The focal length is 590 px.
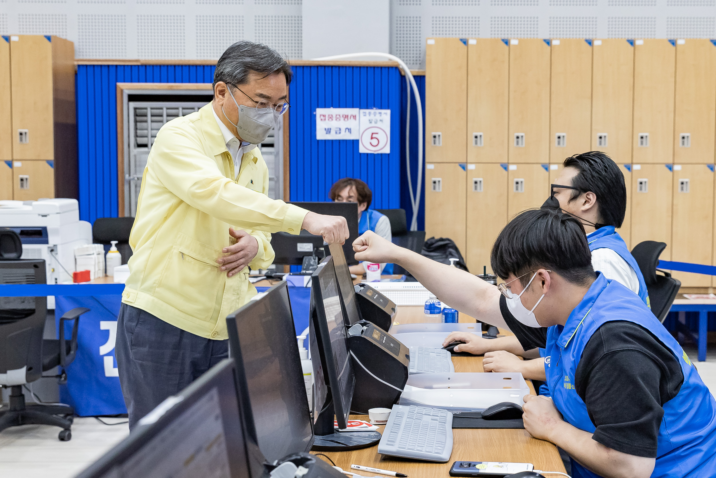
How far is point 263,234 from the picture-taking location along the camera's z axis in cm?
195

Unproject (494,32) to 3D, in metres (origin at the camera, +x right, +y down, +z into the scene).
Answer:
(1.39, -2.09, 5.95)

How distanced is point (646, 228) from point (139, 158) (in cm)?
467

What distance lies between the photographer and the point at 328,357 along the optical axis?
121cm

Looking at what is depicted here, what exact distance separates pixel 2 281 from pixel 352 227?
6.25 ft

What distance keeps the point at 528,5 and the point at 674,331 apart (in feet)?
11.4

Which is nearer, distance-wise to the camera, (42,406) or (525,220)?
(525,220)

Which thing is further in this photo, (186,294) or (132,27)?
(132,27)

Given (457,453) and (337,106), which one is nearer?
(457,453)

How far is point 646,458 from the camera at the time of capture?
118cm

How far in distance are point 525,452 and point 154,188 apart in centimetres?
117

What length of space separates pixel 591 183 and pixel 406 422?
1.16m

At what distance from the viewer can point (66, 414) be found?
135 inches

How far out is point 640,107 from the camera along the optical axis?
5.23 m

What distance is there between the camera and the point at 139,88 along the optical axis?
5.23 m

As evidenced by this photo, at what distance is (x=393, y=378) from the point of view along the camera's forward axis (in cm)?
155

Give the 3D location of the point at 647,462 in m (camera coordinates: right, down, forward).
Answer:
(0.58, 0.45, 1.18)

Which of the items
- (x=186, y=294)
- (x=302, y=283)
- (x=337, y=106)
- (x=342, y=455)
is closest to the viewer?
(x=342, y=455)

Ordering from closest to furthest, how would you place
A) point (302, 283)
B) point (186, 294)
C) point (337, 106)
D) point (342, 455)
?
1. point (342, 455)
2. point (186, 294)
3. point (302, 283)
4. point (337, 106)

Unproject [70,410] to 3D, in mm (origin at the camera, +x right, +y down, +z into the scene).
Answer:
(-1679, 1000, 3422)

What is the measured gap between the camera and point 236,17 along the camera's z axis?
5.93 meters

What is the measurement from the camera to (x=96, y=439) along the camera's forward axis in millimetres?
3207

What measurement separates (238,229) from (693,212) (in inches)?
191
